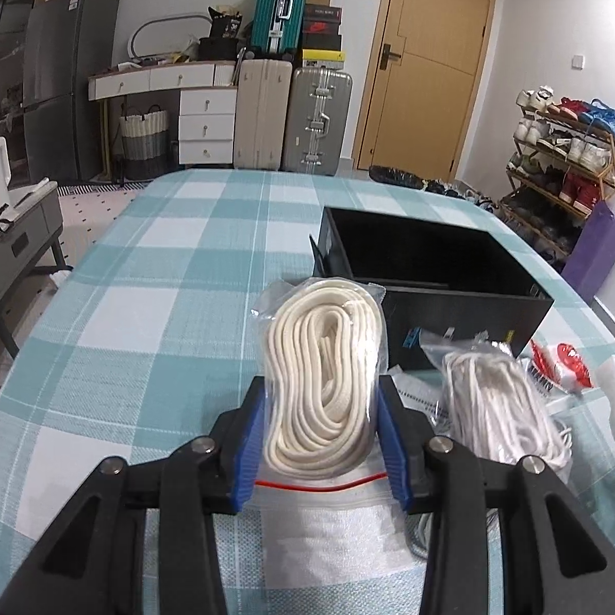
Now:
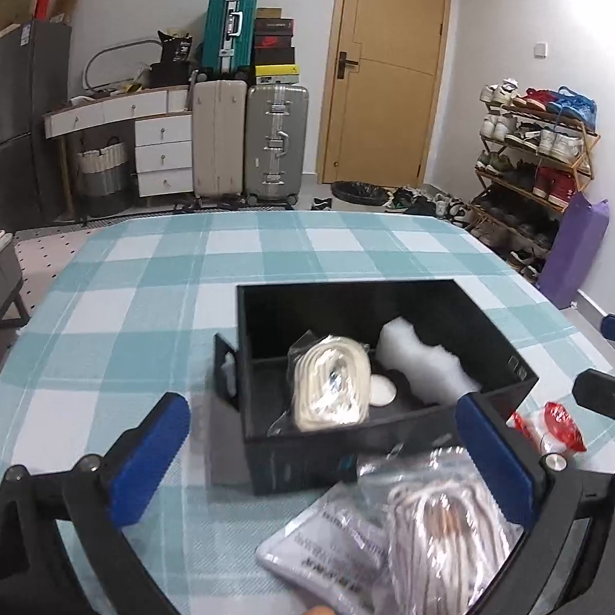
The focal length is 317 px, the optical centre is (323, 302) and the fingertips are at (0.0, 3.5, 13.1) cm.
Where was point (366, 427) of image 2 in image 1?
[434, 295]
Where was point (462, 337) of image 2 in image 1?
[492, 275]
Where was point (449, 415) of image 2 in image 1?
[487, 302]
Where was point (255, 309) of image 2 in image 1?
[342, 224]
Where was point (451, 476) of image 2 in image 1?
[490, 355]
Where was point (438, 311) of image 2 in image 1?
[473, 255]
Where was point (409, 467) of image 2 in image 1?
[458, 346]
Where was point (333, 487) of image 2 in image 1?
[393, 368]
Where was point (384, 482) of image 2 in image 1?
[442, 349]
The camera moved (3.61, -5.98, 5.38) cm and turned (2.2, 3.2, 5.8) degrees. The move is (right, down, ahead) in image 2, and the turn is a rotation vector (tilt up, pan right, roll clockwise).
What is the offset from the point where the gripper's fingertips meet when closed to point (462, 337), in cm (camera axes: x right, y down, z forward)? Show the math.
In image 1: (492, 275)
Lens distortion: too large to triangulate
Estimated depth ≈ 23.9 cm
Right of the camera ≈ 11.3 cm
Down from the camera ≈ 2.8 cm
From the fingertips = (right, down, depth) − fingertips = (11.3, 2.8, 23.9) − (0.0, 3.5, 13.1) = (11.3, -0.7, 10.8) cm
Between the fingers? no
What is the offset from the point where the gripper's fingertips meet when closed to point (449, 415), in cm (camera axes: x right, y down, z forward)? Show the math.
In image 1: (487, 302)
Lens distortion: too large to triangulate
Estimated depth ≈ 14.9 cm
Right of the camera ≈ 6.6 cm
Down from the camera ≈ 5.9 cm
From the fingertips = (right, down, depth) − fingertips = (6.6, 5.9, 14.9) − (0.0, 3.5, 13.1) = (6.6, 2.4, 1.8) cm
Between the fingers? no
